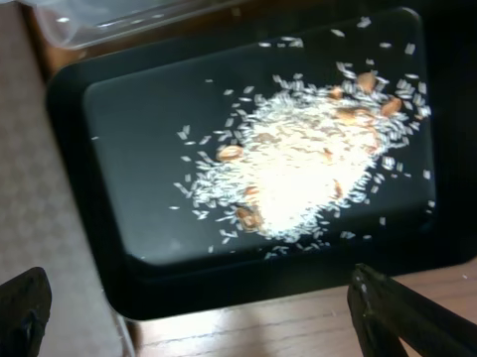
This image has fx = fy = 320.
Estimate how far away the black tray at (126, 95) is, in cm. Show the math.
Real size ≈ 19.7 cm
Edges: (258, 21), (308, 290)
Size in the image = sqrt((308 - 258)^2 + (290 - 21)^2) = 274 px
Depth = focal length * real size / size in the image = 320 * 19.7 / 274 = 23.0 cm
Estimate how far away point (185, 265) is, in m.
0.269
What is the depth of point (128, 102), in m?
0.242
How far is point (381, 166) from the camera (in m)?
0.244
